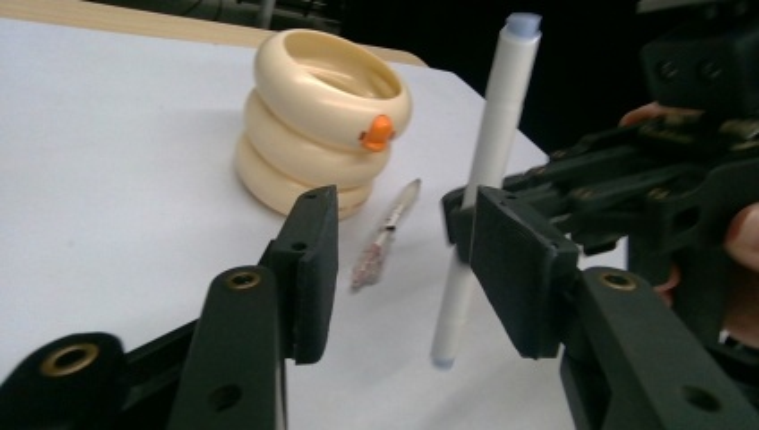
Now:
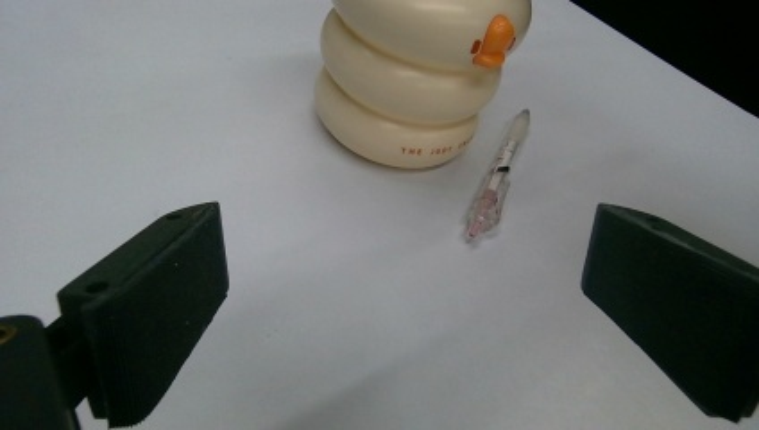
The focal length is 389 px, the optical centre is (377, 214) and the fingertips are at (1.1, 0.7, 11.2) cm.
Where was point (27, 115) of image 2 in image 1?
out of view
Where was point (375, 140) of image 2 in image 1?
[283, 196]
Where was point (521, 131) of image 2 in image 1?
[411, 197]
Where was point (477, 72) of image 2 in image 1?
[366, 152]
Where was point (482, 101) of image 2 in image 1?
[373, 172]
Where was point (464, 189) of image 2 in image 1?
[355, 241]
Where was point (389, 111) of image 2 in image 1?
[296, 174]
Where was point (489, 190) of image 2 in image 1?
[375, 245]
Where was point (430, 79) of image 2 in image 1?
[328, 154]
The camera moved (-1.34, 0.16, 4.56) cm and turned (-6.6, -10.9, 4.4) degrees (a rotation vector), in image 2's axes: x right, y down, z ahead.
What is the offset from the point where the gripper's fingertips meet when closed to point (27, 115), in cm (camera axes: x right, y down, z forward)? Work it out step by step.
Match in image 1: out of view, so can't triangulate
Depth by eye ≈ 19.1 cm
Right of the camera ≈ -17.4 cm
Down from the camera ≈ -4.9 cm
Offset = (right, down, depth) - fingertips = (-17.4, -4.9, 19.1) - (1.1, 0.7, 11.2) = (-18.5, -5.6, 7.9) cm
Between the fingers? no
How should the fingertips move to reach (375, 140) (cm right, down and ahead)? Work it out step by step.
Match in image 1: (283, 196)
Lens distortion: small
With the camera's turn undone = (283, 196) rotated by (6.6, 10.9, -4.4) degrees = (355, 156)
Shift in x = 355 - 375 = -20 px
Pixels from centre = 355 - 377 = -22 px
Depth = (focal length × move right - pixels from centre × move ahead) / shift = (389 × (-1.34) - (-22) × 4.56) / (-20) = (-521.26 - (-100.32)) / (-20) = -420.94 / (-20) = 21.0 cm
Right of the camera = (x - centre x) × depth / focal length = (375 - 377) × 21.0 / 389 = -0.1 cm
Down from the camera = (y - centre y) × depth / focal length = (140 - 214) × 21.0 / 389 = -4.0 cm
Offset = (right, down, depth) - fingertips = (-0.1, -4.0, 21.0) - (1.1, 0.7, 11.2) = (-1.2, -4.7, 9.8) cm
Between the fingers? no
